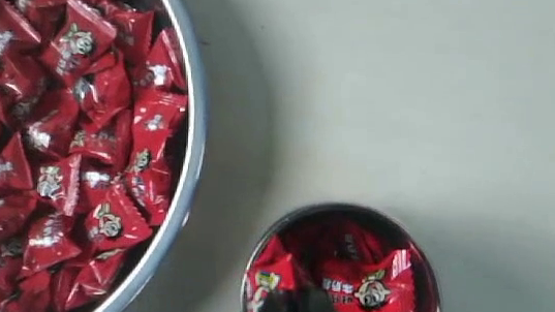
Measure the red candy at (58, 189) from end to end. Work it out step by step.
Actual size ≈ 2.2 cm
Edge pixels: (58, 161), (58, 210)
Apparent size = 210 − 161 = 49 px
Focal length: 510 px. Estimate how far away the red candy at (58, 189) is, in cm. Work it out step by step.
Distance from the camera = focal length × actual size / apparent size = 510 × 2.2 / 49 = 22.9 cm
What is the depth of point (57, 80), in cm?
24.8
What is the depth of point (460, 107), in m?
0.245
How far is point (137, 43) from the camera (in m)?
0.245
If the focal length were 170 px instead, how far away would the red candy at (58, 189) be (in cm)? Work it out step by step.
Distance from the camera = focal length × actual size / apparent size = 170 × 2.2 / 49 = 7.6 cm
